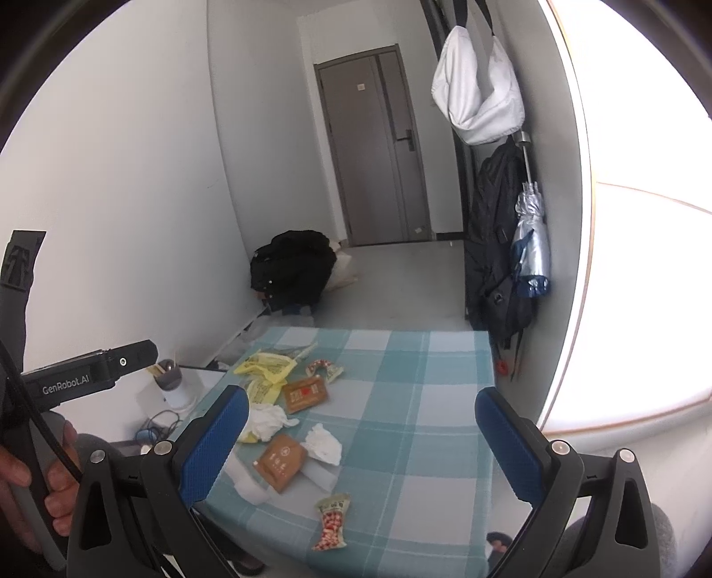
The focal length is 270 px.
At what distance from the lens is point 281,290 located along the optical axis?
1.265 metres

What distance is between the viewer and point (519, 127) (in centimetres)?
37.8

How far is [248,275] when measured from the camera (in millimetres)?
1432

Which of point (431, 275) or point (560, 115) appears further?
point (431, 275)

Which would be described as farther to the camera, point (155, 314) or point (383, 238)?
point (383, 238)

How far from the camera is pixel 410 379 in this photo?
1.231ft

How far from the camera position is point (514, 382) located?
72.3 centimetres

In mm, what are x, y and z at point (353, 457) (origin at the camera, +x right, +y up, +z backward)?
(-11, -169, -280)

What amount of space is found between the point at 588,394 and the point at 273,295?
1.269 m

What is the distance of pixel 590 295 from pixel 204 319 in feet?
4.470

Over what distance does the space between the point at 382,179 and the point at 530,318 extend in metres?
2.220

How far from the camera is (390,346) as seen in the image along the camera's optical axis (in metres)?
0.454

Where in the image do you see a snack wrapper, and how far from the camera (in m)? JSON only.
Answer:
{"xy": [330, 522], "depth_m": 0.201}

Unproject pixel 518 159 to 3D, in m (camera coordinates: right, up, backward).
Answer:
(0.318, 0.306, -0.436)

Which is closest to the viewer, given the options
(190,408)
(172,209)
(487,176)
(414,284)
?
(487,176)

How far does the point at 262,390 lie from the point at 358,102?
104.06 inches

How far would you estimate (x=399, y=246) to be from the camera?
2505 millimetres

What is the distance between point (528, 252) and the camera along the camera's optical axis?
1.436 feet
